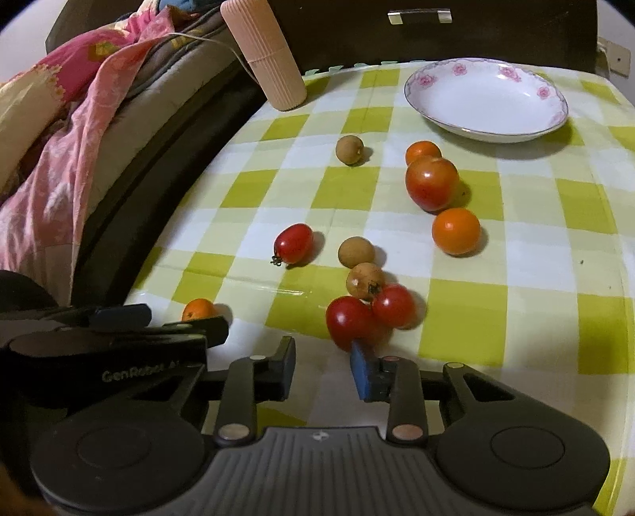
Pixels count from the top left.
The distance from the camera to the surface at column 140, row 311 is 20 centimeters.
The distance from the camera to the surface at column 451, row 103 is 27 centimeters.
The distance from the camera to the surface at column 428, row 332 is 18 centimeters.
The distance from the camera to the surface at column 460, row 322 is 17 centimeters.
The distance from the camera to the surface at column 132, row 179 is 29 centimeters.
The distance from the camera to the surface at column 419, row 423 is 6 centimeters.
